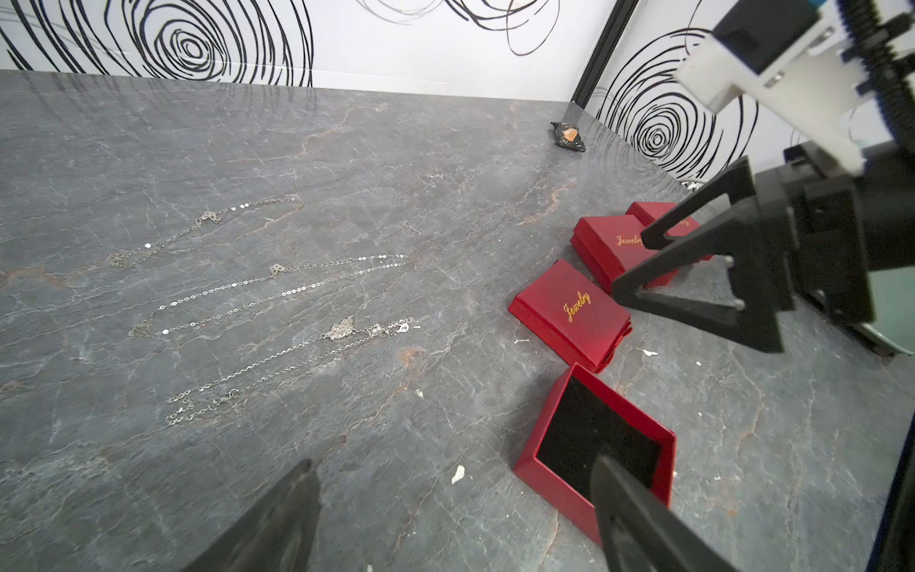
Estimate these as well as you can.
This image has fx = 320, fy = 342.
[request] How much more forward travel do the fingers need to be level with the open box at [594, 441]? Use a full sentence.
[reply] Projected onto the approach axis, the distance from the fingertips to the open box at [594, 441] comes to 86 mm.
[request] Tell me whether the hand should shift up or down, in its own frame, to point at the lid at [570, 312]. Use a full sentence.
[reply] In the end effector's frame, pointing straight at the lid at [570, 312] requires the gripper to move down.
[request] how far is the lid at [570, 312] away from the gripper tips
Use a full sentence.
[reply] The straight-line distance between the gripper tips and the lid at [570, 312] is 219 mm.
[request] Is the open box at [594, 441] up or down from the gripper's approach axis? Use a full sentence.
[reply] To aim directly at the open box at [594, 441], the end effector must shift, in its own frame, down.
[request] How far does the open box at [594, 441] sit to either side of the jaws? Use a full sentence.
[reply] Laterally, the open box at [594, 441] lies away from the gripper tips by 94 mm right.
